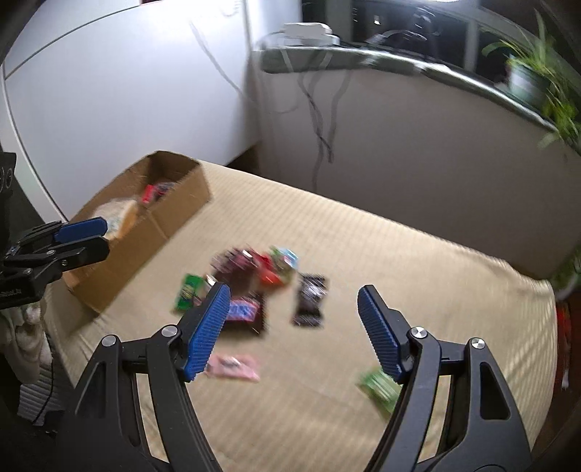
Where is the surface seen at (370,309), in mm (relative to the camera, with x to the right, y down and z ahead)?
(38, 38, 96)

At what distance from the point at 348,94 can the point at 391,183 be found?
261 millimetres

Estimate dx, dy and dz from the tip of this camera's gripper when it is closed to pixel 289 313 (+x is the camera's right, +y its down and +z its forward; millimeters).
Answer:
(-3, 47, 79)

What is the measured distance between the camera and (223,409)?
0.144 m

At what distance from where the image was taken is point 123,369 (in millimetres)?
53

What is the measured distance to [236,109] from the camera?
0.581 metres

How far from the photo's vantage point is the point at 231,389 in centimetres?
15.7

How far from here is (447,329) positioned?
0.173 meters

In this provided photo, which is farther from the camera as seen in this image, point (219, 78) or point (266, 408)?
point (219, 78)

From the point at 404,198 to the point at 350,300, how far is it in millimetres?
459

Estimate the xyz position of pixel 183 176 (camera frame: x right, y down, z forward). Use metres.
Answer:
(-0.185, -0.090, 0.345)

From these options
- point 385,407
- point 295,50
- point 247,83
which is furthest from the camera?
point 247,83

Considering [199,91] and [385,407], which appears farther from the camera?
[199,91]

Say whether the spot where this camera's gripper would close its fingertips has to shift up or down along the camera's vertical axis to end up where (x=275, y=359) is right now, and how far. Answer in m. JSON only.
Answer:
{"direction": "down", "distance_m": 0.082}

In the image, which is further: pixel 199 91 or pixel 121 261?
pixel 199 91

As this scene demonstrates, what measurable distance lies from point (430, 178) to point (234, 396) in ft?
1.933

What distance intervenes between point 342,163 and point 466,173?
0.345 metres

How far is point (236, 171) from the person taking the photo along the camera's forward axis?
37.4 cm

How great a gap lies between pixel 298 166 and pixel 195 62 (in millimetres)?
448

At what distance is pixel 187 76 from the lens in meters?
0.394

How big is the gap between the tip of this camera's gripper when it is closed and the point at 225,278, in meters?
0.103

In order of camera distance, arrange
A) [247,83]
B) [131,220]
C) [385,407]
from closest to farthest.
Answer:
[385,407], [131,220], [247,83]

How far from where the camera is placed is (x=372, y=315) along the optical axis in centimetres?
9.2

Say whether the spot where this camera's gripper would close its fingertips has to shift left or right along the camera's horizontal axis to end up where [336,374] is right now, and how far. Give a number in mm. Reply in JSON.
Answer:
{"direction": "right", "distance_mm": 39}

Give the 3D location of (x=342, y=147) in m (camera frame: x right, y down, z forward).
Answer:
(0.139, -0.222, 0.572)

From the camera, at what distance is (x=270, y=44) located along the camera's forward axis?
49.1 centimetres

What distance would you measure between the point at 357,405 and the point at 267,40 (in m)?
0.811
